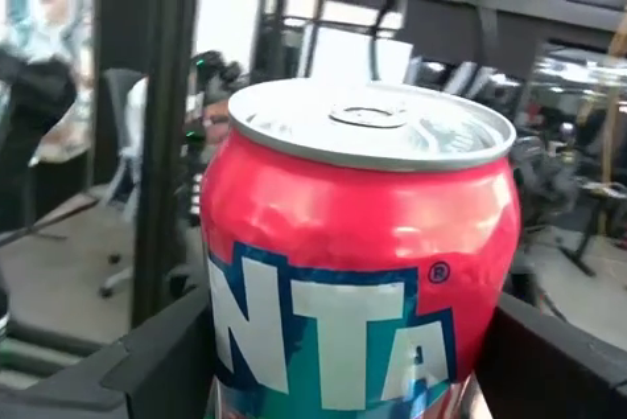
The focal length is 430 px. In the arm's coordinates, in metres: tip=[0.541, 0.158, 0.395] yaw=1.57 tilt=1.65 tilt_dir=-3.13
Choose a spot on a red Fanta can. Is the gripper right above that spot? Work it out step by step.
Red Fanta can: pixel (361, 204)
Where the gripper would land: (350, 308)
Offset right in the picture ≈ -0.009 m (measured in the arm's xy plane; from this camera angle, the point appears right of the landing spot)
Offset up in the picture ≈ -0.037 m (measured in the arm's xy plane; from this camera angle, the point appears above the landing spot)
Picture right, in the arm's axes = (cos(yaw), sin(yaw)) = (cos(1.57), sin(1.57)) = (0.001, 1.000)
Picture up, in the arm's axes = (-sin(yaw), cos(yaw)) = (-1.000, 0.001)
Move = offset right × picture right + offset up × picture up = -0.009 × (0.001, 1.000) + (-0.037) × (-1.000, 0.001) = (0.037, -0.009) m
Target = tip + move = (0.541, 0.158) + (0.037, -0.009) = (0.578, 0.149) m
Distance to move = √(0.037² + (-0.009)²) = 0.038 m
Lined up (within 0.02 m)? 0.038 ≥ 0.02, so no
